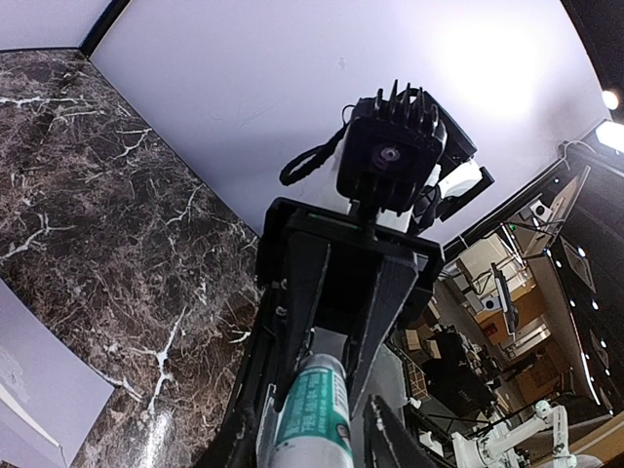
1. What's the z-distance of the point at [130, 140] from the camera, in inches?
22.7 in
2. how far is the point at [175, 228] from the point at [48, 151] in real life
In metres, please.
0.254 m
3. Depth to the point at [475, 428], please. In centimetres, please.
314.5 cm
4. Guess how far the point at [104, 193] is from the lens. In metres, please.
0.452 m
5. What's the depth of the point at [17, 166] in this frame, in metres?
0.330 m
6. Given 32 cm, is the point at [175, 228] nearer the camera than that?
no
